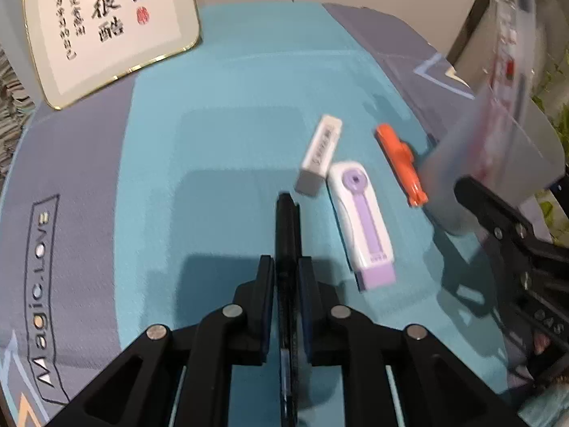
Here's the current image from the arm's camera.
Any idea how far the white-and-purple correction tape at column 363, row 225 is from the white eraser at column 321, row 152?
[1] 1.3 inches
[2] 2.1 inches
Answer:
[2] 2.1 inches
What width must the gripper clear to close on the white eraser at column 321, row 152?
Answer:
0.7 inches
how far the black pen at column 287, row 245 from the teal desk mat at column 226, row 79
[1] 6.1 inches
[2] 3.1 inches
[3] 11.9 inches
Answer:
[1] 6.1 inches
